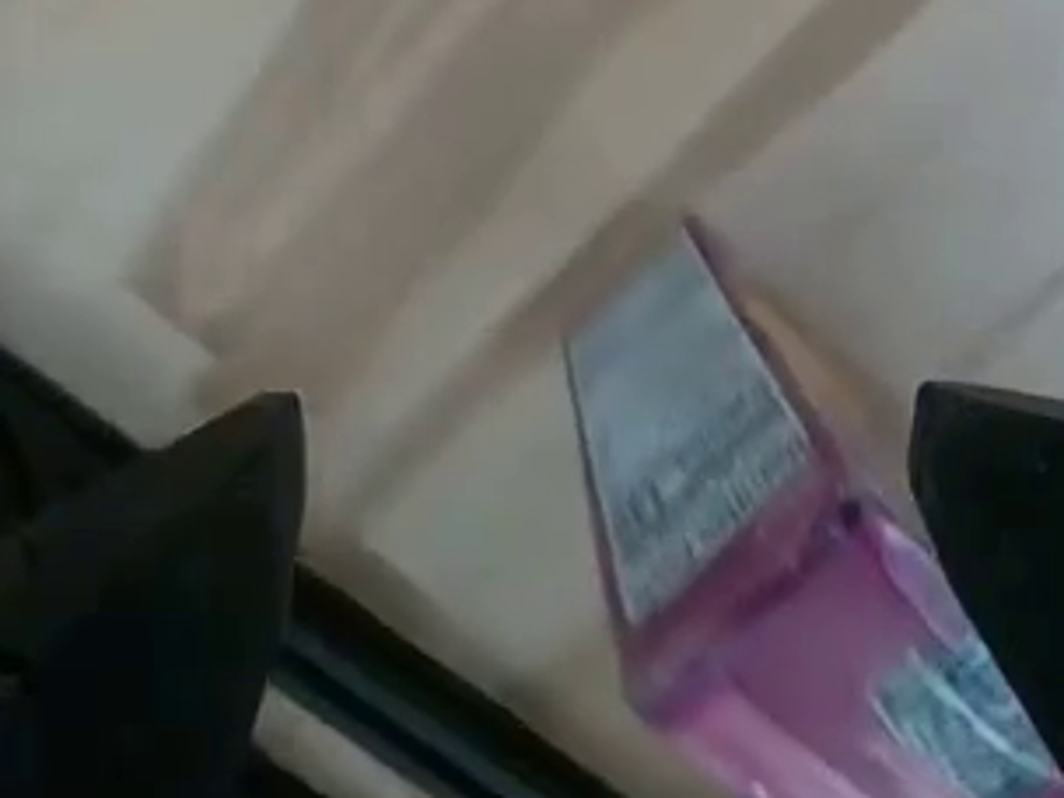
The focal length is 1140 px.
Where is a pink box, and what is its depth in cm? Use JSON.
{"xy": [813, 673], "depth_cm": 14.4}
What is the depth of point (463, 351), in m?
0.268
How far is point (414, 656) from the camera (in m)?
0.297
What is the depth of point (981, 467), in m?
0.094
